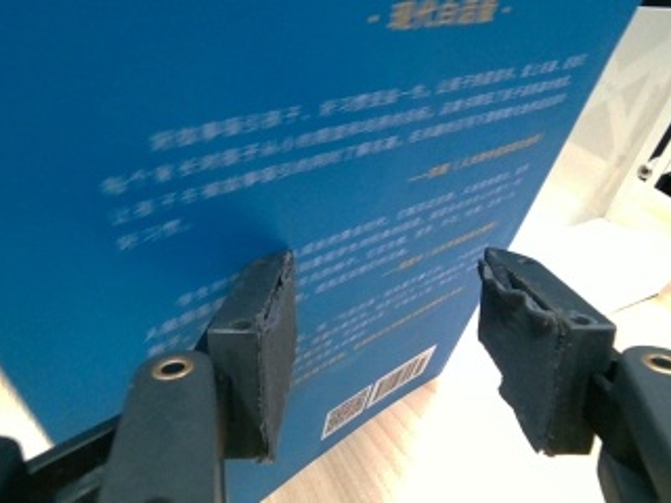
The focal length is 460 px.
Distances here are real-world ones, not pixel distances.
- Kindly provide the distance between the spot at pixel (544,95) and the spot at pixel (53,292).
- Roughly 15.0 centimetres
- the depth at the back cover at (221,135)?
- Roughly 8.8 centimetres
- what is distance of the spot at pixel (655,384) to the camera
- Roughly 5.9 centimetres
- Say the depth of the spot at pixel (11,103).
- Roughly 6.6 centimetres
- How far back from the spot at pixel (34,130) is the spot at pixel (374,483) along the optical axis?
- Roughly 14.6 centimetres
